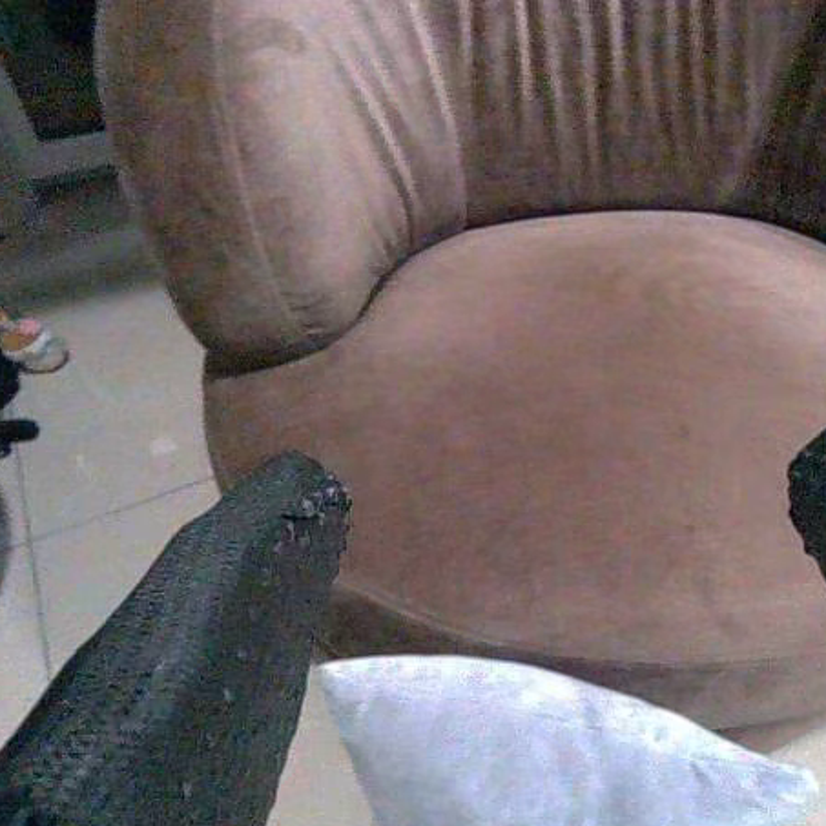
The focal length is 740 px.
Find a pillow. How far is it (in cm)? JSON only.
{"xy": [551, 786], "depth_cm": 41.9}
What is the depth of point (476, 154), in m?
0.745
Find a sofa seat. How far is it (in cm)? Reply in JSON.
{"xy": [659, 400], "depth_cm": 57.0}
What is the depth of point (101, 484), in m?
1.017
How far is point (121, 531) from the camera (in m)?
0.968
